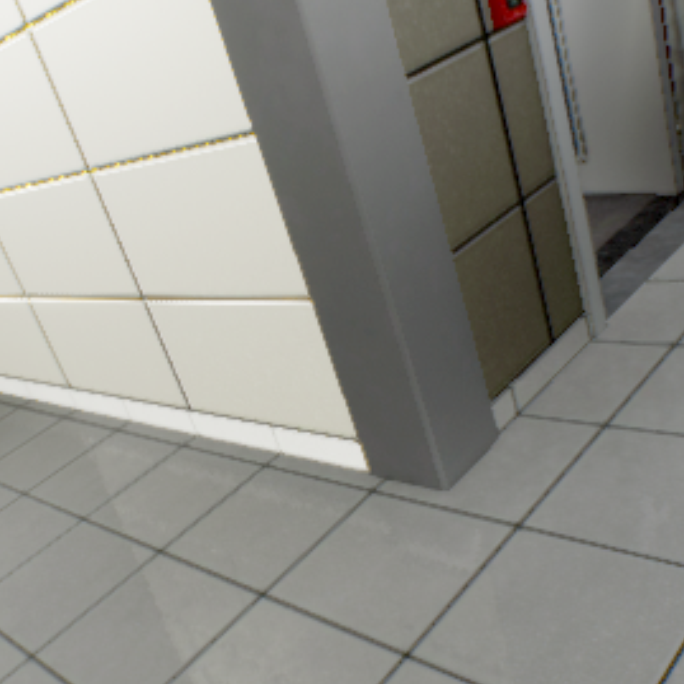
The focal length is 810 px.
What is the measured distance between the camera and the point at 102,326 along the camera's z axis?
11.0ft

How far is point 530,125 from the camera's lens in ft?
8.77

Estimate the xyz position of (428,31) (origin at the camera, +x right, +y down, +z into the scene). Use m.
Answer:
(0.22, -0.83, 2.28)

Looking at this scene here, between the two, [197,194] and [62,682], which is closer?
[62,682]

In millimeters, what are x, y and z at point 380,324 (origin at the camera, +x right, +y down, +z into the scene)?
(92, -43, 2240)

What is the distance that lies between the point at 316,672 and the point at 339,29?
153 centimetres

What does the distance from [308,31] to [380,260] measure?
58 cm

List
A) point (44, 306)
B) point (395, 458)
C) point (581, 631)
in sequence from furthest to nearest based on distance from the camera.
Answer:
point (44, 306)
point (395, 458)
point (581, 631)

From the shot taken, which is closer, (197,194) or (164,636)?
(164,636)

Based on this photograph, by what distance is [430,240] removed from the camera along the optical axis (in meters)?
2.29

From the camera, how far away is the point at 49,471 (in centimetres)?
335

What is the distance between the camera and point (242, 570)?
91.5 inches

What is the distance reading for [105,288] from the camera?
319 cm

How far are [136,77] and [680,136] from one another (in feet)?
8.76

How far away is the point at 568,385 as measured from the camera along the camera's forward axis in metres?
2.77

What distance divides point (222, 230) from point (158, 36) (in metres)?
0.58

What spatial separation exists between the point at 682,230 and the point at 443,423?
1.88 metres

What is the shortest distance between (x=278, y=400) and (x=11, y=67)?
153 cm

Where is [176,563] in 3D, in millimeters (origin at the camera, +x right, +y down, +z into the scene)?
(-521, 691, 2454)

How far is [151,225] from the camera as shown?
2.76 metres

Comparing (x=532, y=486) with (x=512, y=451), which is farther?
(x=512, y=451)

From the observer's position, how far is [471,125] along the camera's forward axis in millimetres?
2449

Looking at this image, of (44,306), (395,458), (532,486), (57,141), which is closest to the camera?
(532,486)
